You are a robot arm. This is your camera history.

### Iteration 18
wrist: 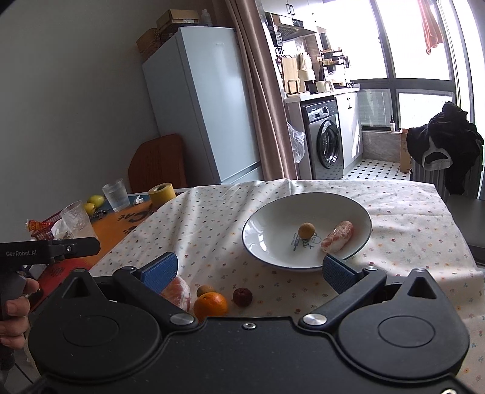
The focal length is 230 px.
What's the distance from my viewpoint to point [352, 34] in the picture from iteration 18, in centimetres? The camera is 197.3 cm from point [352, 34] in the picture from iteration 18.
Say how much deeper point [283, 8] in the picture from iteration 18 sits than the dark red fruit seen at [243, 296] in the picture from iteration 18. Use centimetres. Estimated 115.8 cm.

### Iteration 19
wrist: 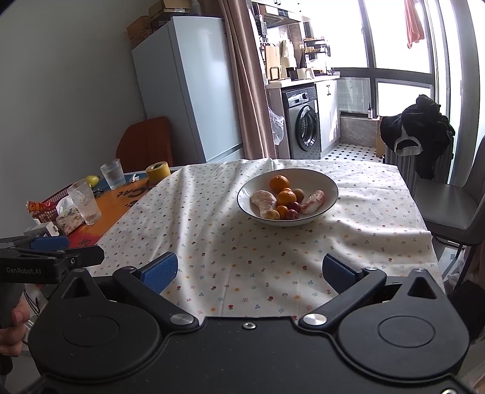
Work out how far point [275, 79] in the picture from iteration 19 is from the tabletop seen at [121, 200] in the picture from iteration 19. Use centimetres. It comes to 160.4 cm.
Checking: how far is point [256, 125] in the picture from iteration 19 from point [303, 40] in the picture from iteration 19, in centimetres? Close to 192.8 cm.
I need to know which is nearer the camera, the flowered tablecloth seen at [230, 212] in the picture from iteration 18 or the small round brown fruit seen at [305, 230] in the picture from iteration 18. Going with the small round brown fruit.
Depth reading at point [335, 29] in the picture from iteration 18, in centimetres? 205.8 cm or so.
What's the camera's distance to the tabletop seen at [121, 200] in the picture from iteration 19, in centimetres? The tabletop seen at [121, 200] in the picture from iteration 19 sits about 66.0 cm away.
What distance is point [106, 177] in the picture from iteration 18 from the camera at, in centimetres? It's 120.6 cm away.
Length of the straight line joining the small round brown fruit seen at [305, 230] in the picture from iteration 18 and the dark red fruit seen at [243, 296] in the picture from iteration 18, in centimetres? About 15.0 cm.
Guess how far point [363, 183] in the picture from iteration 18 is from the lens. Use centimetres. That's 49.4 cm.
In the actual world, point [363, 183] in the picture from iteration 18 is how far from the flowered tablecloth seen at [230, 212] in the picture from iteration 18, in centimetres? Roughly 32.5 cm in a straight line.
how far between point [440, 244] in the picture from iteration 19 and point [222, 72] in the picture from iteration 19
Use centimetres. Somewhere around 153.3 cm.
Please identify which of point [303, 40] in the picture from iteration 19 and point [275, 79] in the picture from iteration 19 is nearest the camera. The nearer one is point [275, 79] in the picture from iteration 19.
